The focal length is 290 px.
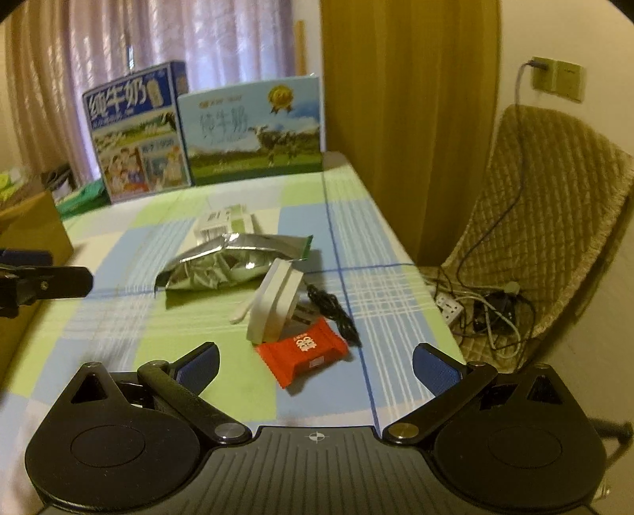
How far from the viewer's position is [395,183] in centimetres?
78.5

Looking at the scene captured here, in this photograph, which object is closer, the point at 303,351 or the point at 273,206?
the point at 303,351

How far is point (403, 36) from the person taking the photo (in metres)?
0.52

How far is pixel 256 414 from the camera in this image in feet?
0.70

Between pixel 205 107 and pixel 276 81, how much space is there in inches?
5.76

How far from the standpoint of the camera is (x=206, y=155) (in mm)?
542

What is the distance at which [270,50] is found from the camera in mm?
1115

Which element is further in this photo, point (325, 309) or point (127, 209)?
point (127, 209)

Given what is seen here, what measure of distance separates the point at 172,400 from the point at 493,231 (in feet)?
2.69

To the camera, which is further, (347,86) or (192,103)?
(347,86)

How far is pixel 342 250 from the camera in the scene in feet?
1.25

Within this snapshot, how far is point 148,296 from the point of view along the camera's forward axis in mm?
327

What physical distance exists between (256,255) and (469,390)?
26.4 centimetres

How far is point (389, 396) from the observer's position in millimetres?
221

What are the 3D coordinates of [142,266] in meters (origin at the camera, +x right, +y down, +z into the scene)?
(-0.251, -0.010, 0.377)

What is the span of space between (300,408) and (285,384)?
0.02 m

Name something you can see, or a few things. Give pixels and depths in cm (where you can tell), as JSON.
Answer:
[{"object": "foil pouch", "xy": [233, 264], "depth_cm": 31.3}, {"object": "medicine box", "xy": [226, 221], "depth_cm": 34.1}, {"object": "red snack packet", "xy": [304, 348], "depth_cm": 23.6}, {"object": "black cable", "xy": [331, 311]}, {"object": "quilted chair", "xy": [546, 221], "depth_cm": 50.1}, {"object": "white charger", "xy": [273, 304], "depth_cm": 23.1}]

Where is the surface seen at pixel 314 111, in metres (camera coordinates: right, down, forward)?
(-0.004, -0.310, 0.510)
